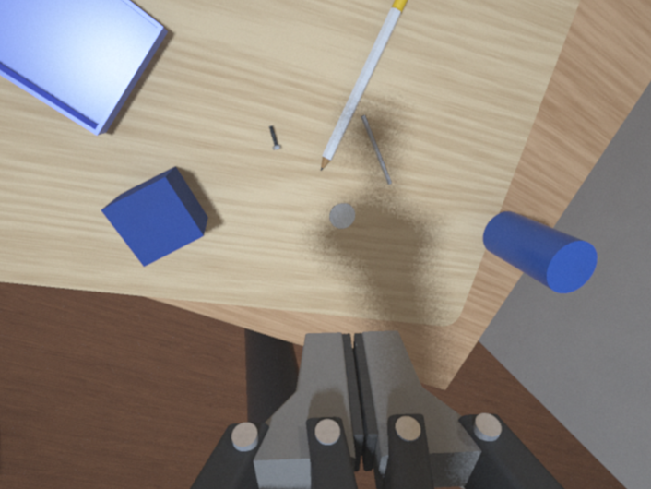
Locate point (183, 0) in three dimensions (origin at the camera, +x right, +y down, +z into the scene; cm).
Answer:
(-10.0, -17.1, 26.9)

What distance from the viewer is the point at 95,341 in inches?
49.23

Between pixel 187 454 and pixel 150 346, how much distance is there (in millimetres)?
509

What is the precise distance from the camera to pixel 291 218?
0.341 meters

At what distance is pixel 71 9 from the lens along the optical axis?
0.255m

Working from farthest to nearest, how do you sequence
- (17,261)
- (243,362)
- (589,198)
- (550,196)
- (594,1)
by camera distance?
(243,362) > (589,198) > (550,196) > (594,1) > (17,261)

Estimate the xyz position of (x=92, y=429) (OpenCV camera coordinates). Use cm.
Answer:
(-82.6, 65.6, 136.1)

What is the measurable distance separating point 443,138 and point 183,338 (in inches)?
47.56

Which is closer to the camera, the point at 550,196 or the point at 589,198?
the point at 550,196

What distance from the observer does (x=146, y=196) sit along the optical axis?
26.3cm

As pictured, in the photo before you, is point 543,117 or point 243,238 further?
point 543,117

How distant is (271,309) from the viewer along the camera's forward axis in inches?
14.63

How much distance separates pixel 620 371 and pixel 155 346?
4.137ft

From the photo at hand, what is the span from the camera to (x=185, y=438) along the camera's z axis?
146.1 cm

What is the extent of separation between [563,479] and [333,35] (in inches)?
103.30

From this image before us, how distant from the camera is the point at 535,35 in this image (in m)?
0.330

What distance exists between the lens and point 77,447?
1375 millimetres
